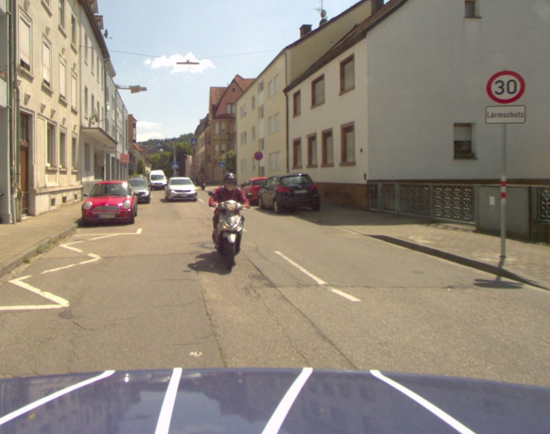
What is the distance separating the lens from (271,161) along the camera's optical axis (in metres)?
30.3

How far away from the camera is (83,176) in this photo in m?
19.6

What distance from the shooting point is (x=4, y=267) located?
5890mm

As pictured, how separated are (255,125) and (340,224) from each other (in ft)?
73.5

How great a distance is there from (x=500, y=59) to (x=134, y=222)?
52.2 feet

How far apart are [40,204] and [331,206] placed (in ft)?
40.5

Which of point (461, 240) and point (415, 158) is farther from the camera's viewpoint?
point (415, 158)

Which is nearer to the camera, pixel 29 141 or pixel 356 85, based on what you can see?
pixel 29 141

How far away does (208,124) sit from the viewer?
69.3 meters

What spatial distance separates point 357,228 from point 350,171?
17.8 feet

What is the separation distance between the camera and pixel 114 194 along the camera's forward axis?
13700mm

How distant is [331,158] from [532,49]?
28.5 ft

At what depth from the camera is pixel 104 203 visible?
11308 millimetres

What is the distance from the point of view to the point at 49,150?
47.0ft

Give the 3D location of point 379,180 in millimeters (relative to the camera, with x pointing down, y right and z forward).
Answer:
(-1515, 3789, 16460)

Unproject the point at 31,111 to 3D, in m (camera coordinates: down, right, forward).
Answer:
(-3.57, -8.36, 11.41)

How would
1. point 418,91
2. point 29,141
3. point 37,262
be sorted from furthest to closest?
point 418,91, point 29,141, point 37,262

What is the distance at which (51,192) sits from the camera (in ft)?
44.6

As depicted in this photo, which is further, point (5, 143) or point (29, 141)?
point (29, 141)

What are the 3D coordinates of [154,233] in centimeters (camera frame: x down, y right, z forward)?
(48, -354, 1076)

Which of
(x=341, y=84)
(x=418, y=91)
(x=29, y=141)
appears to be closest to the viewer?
(x=29, y=141)

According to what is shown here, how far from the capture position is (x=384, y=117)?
16154 millimetres

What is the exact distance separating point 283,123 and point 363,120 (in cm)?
1073
